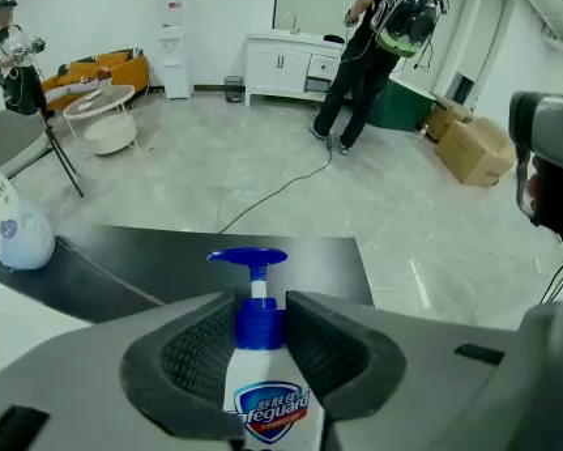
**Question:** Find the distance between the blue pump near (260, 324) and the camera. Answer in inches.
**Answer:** about 4.3 in

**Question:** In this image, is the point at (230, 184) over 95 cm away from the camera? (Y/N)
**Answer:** Y

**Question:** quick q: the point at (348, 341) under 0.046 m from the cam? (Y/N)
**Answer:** N

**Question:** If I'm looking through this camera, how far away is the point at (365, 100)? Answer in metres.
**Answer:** about 1.374 m

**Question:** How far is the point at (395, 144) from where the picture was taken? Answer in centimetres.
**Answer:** about 204.5 cm

